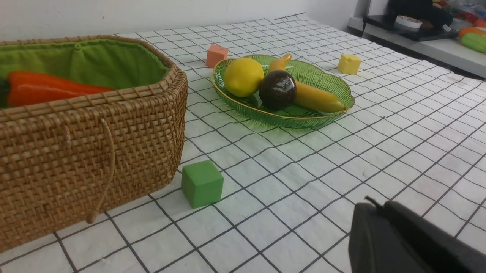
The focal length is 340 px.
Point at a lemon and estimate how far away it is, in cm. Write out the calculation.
Location: (243, 73)
Opposite edges: (234, 95), (251, 59)
Apparent size = √((251 - 234)² + (95 - 59)²) = 40 px
Physical size ≈ 6.8 cm
Distance = focal length × physical size / apparent size = 340 × 6.8 / 40 = 57.8 cm
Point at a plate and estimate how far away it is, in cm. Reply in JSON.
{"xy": [296, 116], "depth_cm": 57.5}
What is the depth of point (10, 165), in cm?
26.1
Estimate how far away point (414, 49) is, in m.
1.28
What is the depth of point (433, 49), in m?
1.24
